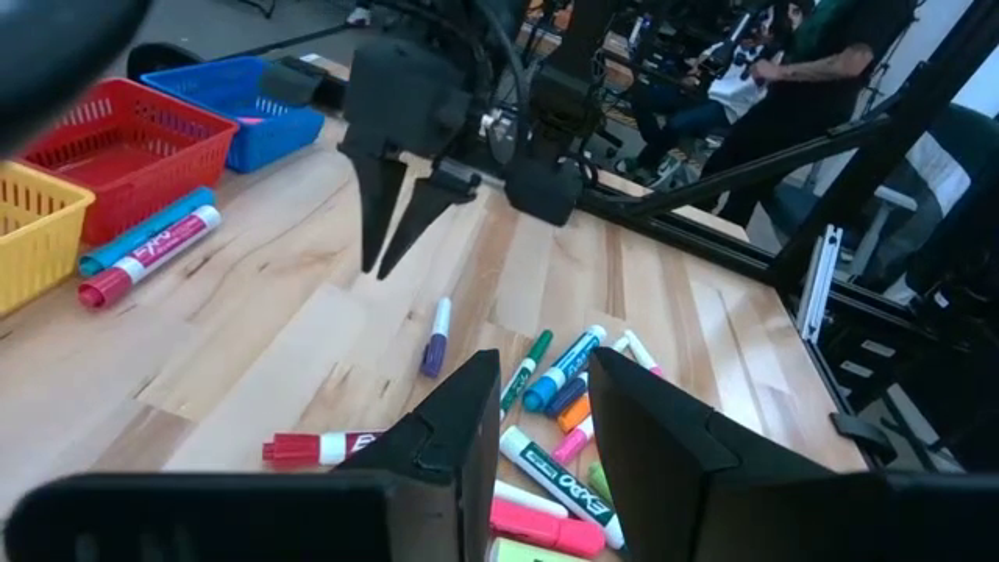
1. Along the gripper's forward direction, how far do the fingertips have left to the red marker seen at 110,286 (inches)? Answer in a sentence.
Along the gripper's pointing direction, the red marker seen at 110,286 lies ahead of the fingertips by 7.5 inches.
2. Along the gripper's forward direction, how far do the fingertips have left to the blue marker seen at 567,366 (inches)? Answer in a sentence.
Along the gripper's pointing direction, the blue marker seen at 567,366 lies ahead of the fingertips by 9.9 inches.
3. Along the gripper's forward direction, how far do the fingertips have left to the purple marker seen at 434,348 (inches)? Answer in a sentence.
Along the gripper's pointing direction, the purple marker seen at 434,348 lies ahead of the fingertips by 9.2 inches.
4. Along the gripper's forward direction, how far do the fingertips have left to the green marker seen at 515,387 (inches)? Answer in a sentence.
Along the gripper's pointing direction, the green marker seen at 515,387 lies ahead of the fingertips by 8.6 inches.
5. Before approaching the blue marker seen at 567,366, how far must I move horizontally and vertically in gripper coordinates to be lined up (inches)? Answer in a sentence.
To line the gripper up with the blue marker seen at 567,366 in its own frame, it should move 1.5 inches right and 5.4 inches down.
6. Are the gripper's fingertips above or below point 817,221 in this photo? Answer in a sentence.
In the photo, the gripper's fingertips are below point 817,221.
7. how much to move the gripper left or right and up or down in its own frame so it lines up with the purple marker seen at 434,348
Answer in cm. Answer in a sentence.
In the gripper's frame, pointing the fingers straight at the purple marker seen at 434,348 calls for a shift of 6.0 centimetres left and 11.3 centimetres down.
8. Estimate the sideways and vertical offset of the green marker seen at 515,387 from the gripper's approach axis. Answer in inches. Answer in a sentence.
The alignment correction needed for the green marker seen at 515,387 in the gripper frame is 0.1 inches left and 5.4 inches down.
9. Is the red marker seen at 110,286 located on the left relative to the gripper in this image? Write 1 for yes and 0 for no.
1
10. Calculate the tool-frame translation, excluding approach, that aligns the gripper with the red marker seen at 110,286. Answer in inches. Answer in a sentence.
Aligning the claw with the red marker seen at 110,286 in the gripper frame takes 9.9 inches left and 2.0 inches down.
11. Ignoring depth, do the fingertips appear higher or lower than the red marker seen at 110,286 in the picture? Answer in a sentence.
The fingertips are lower in the picture.
